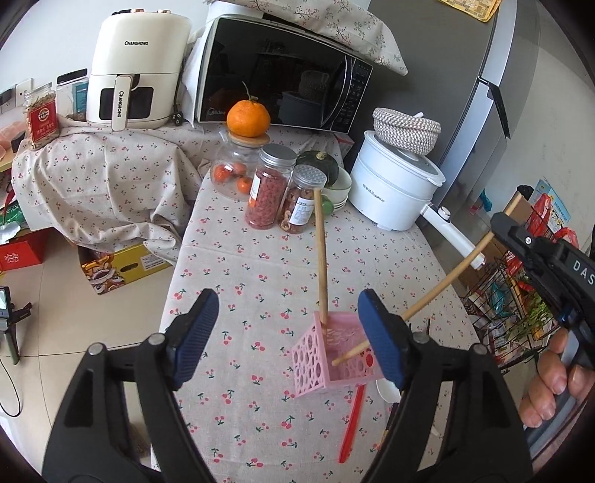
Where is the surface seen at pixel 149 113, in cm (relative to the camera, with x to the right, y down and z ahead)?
(-30.9, -26.9, 39.1)

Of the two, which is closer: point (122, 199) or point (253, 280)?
point (253, 280)

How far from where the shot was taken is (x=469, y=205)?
99.4 cm

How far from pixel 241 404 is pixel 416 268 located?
17.50 inches

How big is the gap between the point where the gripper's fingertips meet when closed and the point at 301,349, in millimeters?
139

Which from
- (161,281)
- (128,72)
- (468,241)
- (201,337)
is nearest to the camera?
(201,337)

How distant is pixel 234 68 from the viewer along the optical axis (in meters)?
0.37

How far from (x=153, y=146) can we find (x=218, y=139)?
157mm

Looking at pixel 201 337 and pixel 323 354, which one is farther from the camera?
pixel 323 354

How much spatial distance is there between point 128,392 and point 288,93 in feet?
2.71

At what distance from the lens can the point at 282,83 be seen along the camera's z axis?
44.7 cm

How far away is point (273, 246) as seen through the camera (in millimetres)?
395

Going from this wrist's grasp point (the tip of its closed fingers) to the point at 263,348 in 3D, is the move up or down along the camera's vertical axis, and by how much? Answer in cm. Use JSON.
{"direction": "down", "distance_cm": 11.0}

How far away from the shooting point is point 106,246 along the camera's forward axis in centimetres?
45.4

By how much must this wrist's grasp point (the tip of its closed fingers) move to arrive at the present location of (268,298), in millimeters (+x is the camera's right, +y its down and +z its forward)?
(-27, 58, 188)

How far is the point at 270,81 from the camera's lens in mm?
431

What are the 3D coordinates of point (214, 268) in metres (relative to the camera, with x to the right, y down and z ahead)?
(-0.109, 0.052, 0.327)

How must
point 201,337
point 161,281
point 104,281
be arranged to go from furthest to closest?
point 161,281, point 104,281, point 201,337

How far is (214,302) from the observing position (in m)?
0.11

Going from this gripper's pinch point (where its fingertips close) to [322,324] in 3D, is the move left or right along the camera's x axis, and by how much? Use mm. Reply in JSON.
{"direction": "right", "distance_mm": 34}

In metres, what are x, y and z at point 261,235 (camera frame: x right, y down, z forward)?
(-0.045, 0.003, 0.406)

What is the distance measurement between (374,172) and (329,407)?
45.3cm

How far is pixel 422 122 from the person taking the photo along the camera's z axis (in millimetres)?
386

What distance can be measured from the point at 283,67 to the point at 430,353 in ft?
1.80

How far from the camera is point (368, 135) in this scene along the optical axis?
1.583 feet

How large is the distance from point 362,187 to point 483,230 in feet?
7.68

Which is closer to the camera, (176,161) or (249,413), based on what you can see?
(249,413)
